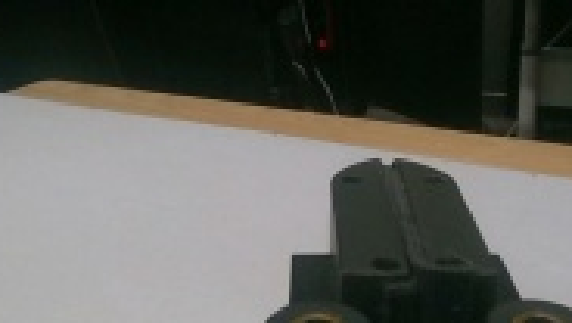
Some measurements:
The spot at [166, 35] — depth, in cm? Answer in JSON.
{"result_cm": 171.2}

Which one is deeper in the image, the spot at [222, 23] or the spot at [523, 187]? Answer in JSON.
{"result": "spot at [222, 23]"}

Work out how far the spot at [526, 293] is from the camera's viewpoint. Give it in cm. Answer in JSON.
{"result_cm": 32.3}

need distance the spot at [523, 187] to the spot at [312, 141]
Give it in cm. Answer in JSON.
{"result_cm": 16.9}

